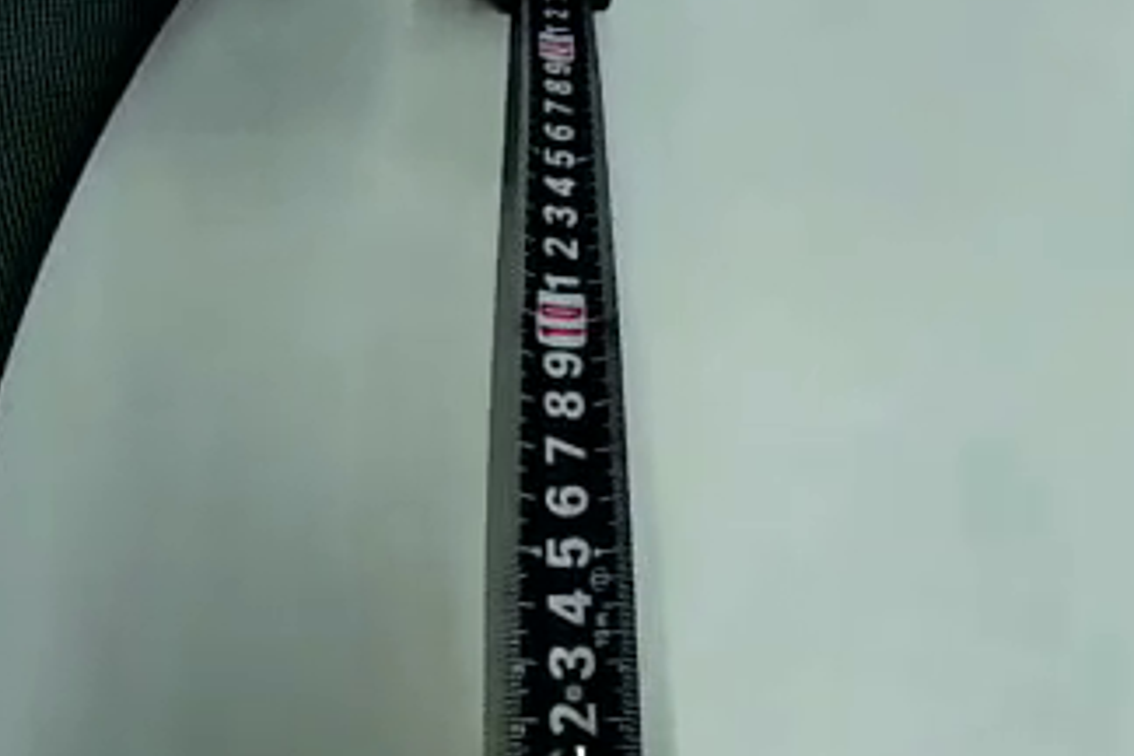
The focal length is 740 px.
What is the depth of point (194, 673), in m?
0.136
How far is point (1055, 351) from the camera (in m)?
0.168
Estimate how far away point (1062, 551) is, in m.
0.147
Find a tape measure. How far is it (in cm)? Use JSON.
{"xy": [561, 715], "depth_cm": 12.0}
